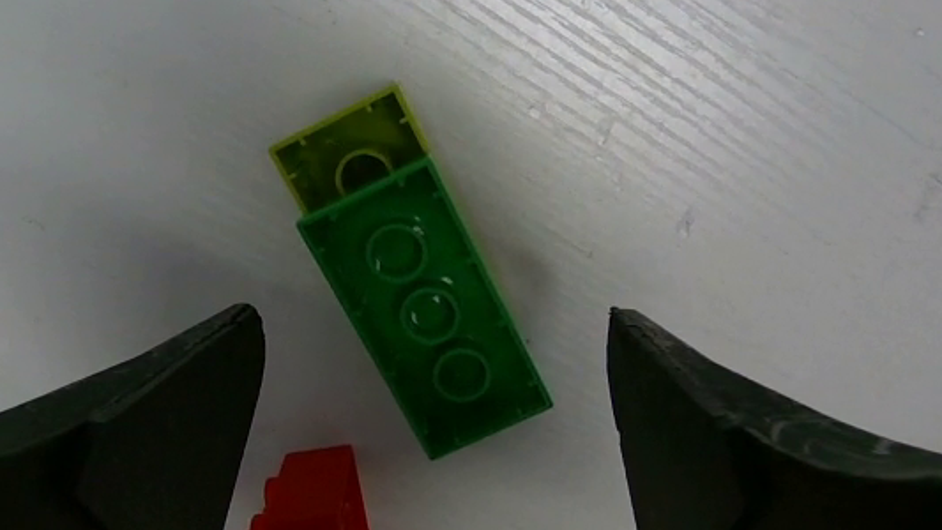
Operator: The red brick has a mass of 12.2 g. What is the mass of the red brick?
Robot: The red brick has a mass of 12.2 g.
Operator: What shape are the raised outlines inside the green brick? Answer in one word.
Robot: Circular
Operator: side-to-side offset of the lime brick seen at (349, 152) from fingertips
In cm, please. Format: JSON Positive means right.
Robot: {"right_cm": -1.8}
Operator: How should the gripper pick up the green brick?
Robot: Close the jaws gently on its two long sides so it stays level and doesn't slip.
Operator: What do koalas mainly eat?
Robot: Koalas mainly eat eucalyptus leaves.
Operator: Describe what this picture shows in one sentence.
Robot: Two dark gripper fingers are open over a pale surface, with a green brick joined to a yellow-green one between them and part of a red brick near the bottom edge.
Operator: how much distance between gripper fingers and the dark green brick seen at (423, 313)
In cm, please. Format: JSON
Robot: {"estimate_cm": 0.4}
